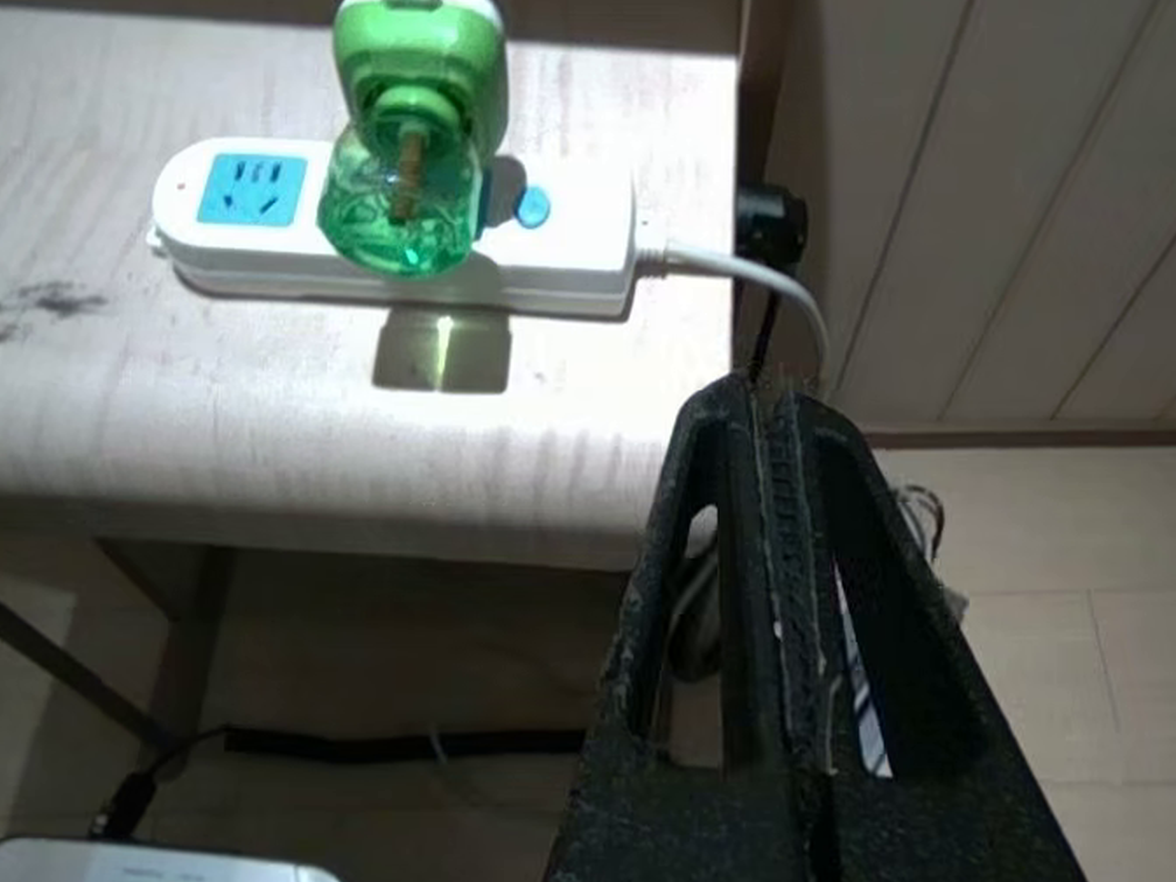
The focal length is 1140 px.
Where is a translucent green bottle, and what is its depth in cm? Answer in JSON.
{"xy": [417, 25], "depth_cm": 32.1}
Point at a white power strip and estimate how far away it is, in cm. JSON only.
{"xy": [237, 235], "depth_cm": 38.1}
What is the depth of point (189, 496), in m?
0.375
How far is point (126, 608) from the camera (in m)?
1.105
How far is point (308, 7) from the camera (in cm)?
47.1
